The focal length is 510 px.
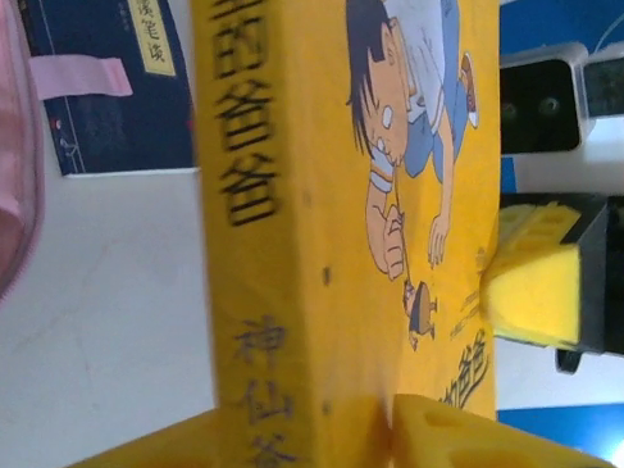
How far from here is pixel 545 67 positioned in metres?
0.201

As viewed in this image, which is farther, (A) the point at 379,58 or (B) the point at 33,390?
(B) the point at 33,390

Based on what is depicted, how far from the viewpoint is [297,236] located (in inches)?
2.40

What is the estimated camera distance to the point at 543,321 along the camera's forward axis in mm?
166

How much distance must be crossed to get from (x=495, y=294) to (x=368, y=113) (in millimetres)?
99

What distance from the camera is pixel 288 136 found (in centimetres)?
6.1

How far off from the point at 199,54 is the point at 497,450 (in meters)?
0.067

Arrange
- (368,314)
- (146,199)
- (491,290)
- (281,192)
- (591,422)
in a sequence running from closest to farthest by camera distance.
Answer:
(281,192), (368,314), (491,290), (146,199), (591,422)

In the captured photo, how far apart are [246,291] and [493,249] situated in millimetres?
135

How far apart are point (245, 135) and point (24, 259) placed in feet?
0.643

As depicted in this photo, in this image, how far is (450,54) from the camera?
0.128 metres

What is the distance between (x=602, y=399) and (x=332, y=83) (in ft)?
2.306

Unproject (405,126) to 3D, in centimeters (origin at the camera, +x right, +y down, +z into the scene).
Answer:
(1.9, -2.2, 10.3)

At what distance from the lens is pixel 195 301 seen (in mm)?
399

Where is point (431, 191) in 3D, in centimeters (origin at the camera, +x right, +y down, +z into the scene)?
(2.8, -1.0, 11.8)

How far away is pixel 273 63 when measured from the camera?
61 millimetres

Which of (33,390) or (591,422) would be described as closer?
(33,390)

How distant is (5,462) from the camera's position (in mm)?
254

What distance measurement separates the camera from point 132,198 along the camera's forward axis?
362 millimetres

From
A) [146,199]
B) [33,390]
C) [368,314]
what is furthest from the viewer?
[146,199]

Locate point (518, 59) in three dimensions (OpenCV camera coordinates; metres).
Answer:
(0.087, -0.073, 0.208)

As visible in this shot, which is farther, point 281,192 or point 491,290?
point 491,290

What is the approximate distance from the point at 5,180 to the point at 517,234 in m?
0.216
